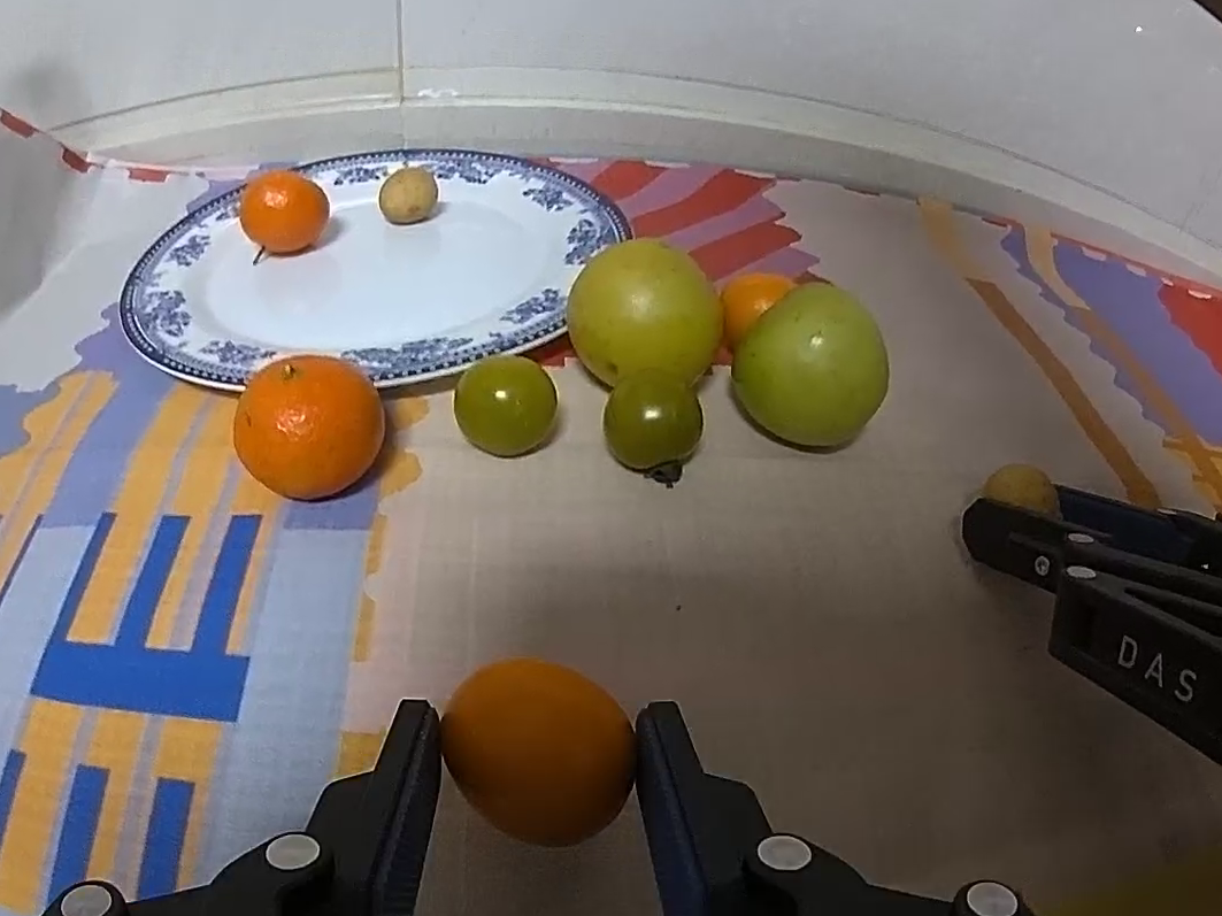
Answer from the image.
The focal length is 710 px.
Input: To set a cup down right next to the tangerine near <312, 417>, which side of the image should it go on, right or left?
Output: Left
Input: If an outpainting tool extended the scene outward past the small orange mandarin near <535, 744>, away from the small tan round fruit near <1020, 484>, which border would grow, left or right?
Output: Left
Input: If the small tan round fruit near <1020, 484> were pushed straight toward the tangerine near <312, 417>, which way would it move from the camera's view, right or left?
Output: Left
Input: Suppose you list the objects from nearest to farthest relative to the camera. Is the small tan round fruit near <1020, 484> listed later than the small orange mandarin near <535, 744>?
Output: Yes
Input: Which side of the photo, bottom or top, should a crop start from so that the small orange mandarin near <535, 744> disappears before the tangerine near <312, 417>?
Output: Bottom
